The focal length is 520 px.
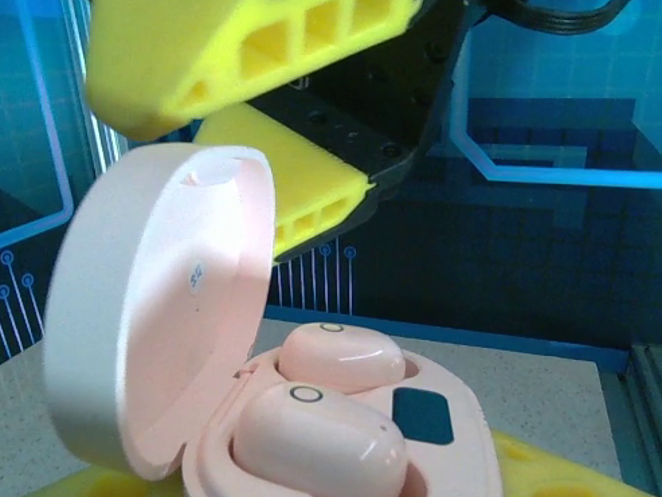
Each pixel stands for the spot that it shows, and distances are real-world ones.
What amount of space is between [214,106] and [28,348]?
715mm

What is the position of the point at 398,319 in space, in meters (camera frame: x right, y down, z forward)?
(0.094, 0.099, 0.730)

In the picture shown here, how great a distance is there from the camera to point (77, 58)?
71.5cm

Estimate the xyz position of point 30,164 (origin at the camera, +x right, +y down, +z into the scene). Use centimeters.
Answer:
(-38.5, -10.7, 67.3)

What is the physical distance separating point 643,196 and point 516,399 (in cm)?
26.8

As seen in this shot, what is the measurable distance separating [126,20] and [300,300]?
69.5 centimetres

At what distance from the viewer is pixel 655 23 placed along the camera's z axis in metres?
0.524

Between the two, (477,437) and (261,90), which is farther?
(261,90)

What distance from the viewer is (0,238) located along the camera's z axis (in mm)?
640

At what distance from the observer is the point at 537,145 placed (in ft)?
1.956

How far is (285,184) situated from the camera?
15.3 cm

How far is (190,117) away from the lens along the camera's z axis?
0.311 feet

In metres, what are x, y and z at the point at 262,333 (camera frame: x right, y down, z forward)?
(-0.091, 0.114, 0.696)

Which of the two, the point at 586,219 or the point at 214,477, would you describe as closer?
the point at 214,477

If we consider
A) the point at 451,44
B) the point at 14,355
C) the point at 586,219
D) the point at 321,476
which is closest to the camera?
the point at 321,476

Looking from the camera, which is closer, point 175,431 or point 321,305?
point 175,431

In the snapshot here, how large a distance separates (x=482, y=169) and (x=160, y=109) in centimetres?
57.9

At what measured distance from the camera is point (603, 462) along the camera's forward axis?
0.454 metres

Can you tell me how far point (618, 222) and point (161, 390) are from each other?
2.061 feet

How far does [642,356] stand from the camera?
0.603m

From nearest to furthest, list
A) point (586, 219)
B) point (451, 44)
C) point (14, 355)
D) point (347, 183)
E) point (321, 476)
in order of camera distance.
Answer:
1. point (321, 476)
2. point (451, 44)
3. point (347, 183)
4. point (586, 219)
5. point (14, 355)

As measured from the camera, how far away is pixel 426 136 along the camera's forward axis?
6.45 inches

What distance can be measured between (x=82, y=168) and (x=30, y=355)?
26.7cm
